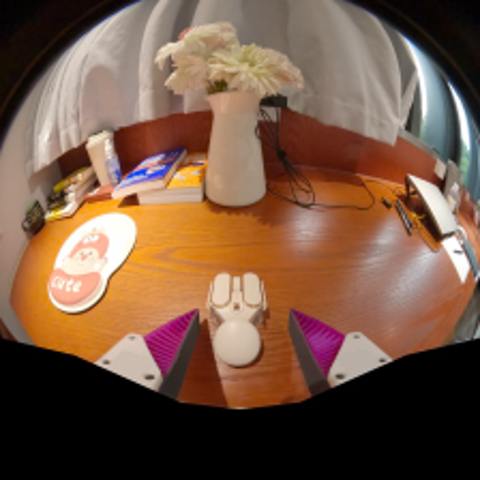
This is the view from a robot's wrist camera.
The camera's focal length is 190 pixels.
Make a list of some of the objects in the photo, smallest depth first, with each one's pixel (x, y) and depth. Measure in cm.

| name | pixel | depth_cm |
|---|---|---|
| white vase | [234, 176] | 32.7 |
| yellow book | [187, 183] | 36.3 |
| blue book | [153, 172] | 37.0 |

